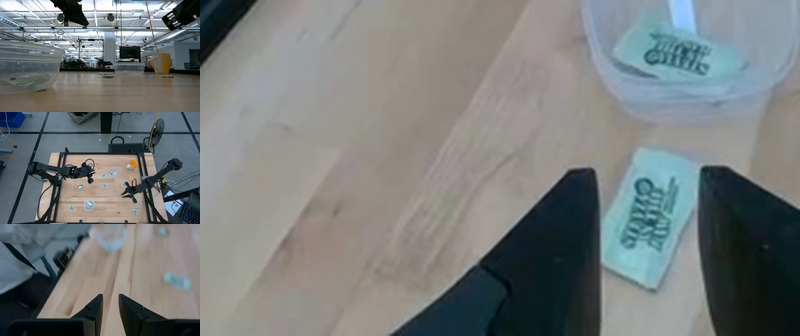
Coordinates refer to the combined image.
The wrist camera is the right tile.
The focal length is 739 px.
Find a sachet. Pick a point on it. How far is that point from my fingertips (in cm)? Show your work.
Where the fingertips would meet: at (642, 190), depth ~ 11.0 cm
Sachet: at (649, 216), depth ~ 32.3 cm
Forward = object depth - fingertip depth = 32.3 - 11.0 = 21.3 cm
Right of the fingertips ~ 2.2 cm
Down from the fingertips ~ 4.9 cm
Total distance = sqrt(forward**2 + right**2 + down**2) = sqrt(21.3**2 + 2.2**2 + 4.9**2) = 22.0 cm
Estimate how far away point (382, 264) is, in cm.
32.6
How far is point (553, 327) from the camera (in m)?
0.062
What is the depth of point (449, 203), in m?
0.341
